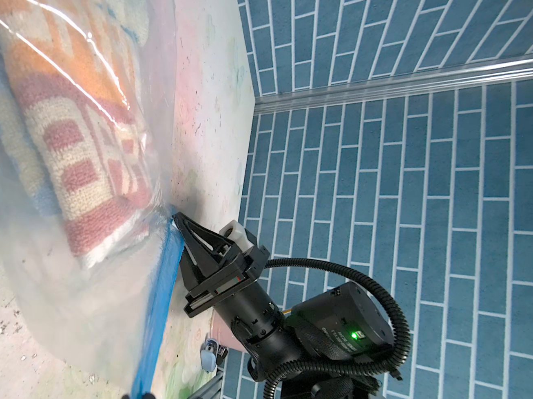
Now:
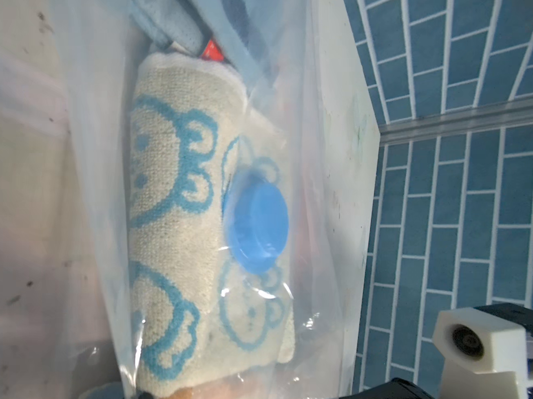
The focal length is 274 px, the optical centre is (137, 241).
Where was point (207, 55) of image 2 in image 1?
out of view
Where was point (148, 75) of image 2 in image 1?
out of view
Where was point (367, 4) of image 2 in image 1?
out of view
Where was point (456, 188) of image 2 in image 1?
[298, 147]
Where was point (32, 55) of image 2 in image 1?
out of view
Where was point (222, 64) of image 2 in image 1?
out of view
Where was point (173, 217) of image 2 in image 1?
out of view
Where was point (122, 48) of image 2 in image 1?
out of view
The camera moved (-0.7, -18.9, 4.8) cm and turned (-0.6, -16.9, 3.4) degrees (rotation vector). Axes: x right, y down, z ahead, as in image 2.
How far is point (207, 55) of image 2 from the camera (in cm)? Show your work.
In image 1: out of view, so can't triangulate
Estimated depth ≈ 12.8 cm
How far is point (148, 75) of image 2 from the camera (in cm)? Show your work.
In image 1: out of view, so can't triangulate
Estimated depth ≈ 10.9 cm
